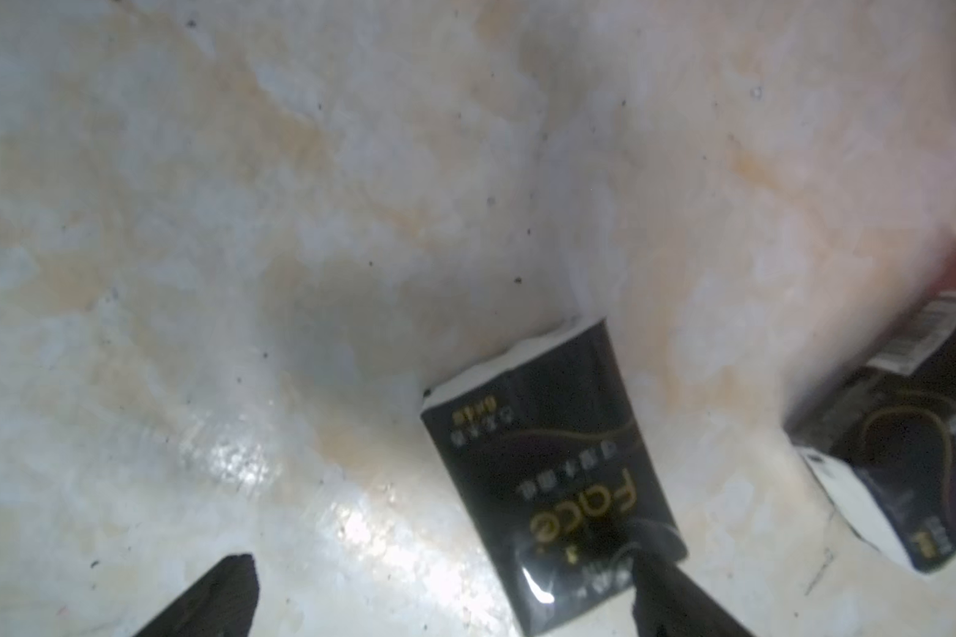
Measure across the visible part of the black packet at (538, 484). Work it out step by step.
Actual size ≈ 4.3 cm
Edges: (471, 516), (640, 436)
Apparent size = √((640 - 471)² + (516 - 436)²) = 187 px
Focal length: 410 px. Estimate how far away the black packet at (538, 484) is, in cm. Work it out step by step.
Depth = focal length × actual size / apparent size = 410 × 4.3 / 187 = 9.4 cm
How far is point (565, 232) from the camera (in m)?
0.111
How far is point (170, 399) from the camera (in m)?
0.107
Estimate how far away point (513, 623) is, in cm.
12.8
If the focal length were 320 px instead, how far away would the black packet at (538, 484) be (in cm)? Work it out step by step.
Depth = focal length × actual size / apparent size = 320 × 4.3 / 187 = 7.4 cm
